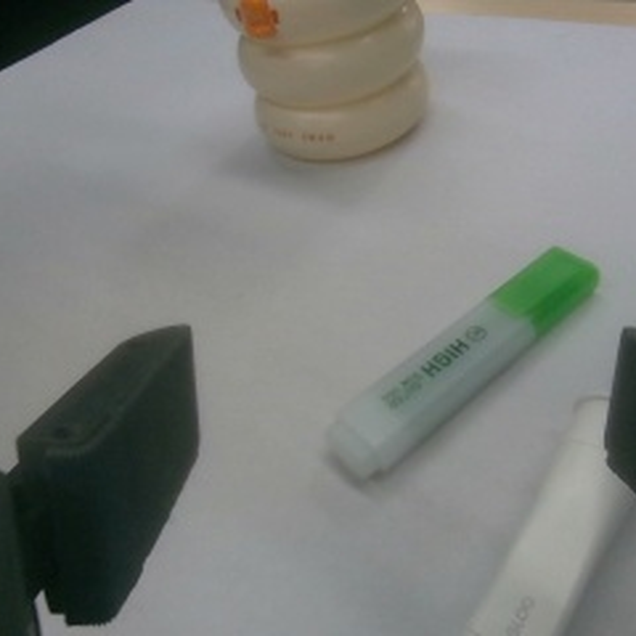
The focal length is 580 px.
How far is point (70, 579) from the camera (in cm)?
6.6
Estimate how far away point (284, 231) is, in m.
0.286
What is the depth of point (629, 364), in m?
0.092
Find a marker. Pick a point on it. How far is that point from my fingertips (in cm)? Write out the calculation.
Where the fingertips would meet: at (394, 351), depth ≈ 11.2 cm
Marker: at (422, 390), depth ≈ 18.7 cm
Ahead = object depth - fingertip depth = 18.7 - 11.2 = 7.5 cm
Right of the fingertips ≈ 1.5 cm
Down from the fingertips ≈ 1.7 cm
Straight-line distance = √(ahead² + right² + down²) = √(7.5² + 1.5² + 1.7²) = 7.8 cm
